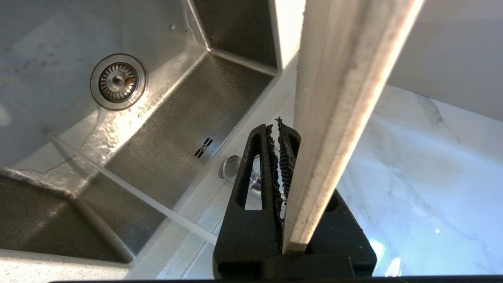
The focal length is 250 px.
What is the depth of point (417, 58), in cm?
56.6
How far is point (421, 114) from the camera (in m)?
0.606
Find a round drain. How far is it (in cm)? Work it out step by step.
Position in the image: (118, 76)
Edges: (90, 81), (145, 81)
Size in the image = 145 − 90 = 55 px
Real size ≈ 10.9 cm
Depth = focal length × real size / size in the image = 250 × 10.9 / 55 = 49.5 cm
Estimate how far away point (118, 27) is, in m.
0.458
